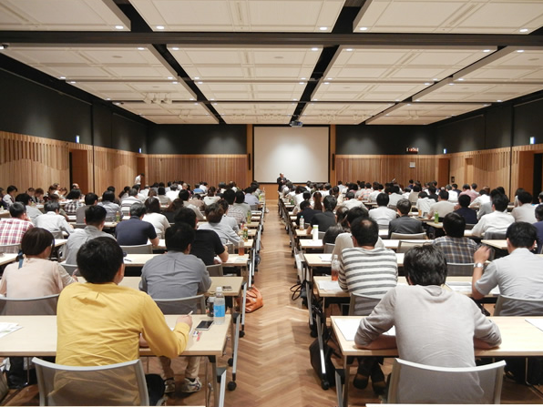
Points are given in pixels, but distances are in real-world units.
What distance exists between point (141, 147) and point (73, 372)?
71.5ft

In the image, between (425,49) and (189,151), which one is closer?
(425,49)

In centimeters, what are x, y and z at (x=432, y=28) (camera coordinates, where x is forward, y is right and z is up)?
(844, 302, 329)

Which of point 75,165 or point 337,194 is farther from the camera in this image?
point 75,165

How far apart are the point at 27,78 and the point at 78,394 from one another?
12.0m

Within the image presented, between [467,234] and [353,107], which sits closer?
[467,234]

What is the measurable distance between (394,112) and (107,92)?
37.3 ft

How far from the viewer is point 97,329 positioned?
2.26m

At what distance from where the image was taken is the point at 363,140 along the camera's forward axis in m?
24.4

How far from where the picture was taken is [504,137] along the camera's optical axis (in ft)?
55.4

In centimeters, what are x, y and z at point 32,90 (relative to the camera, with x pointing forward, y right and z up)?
(1232, -657, 311)

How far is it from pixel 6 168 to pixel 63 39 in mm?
4195

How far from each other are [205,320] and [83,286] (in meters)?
1.00

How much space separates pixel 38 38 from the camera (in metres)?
8.88

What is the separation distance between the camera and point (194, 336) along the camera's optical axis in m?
2.84

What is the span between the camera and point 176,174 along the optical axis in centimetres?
2404

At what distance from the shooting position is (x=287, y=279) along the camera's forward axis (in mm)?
7994

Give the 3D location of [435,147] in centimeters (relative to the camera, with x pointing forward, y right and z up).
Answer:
(2432, 885, 306)

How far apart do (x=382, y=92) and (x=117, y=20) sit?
889 cm

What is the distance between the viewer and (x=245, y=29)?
855 cm

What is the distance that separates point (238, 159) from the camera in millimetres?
24095

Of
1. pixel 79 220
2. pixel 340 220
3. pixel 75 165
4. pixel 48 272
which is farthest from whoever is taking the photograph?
pixel 75 165

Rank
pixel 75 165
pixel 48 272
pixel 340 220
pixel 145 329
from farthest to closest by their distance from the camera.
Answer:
pixel 75 165
pixel 340 220
pixel 48 272
pixel 145 329
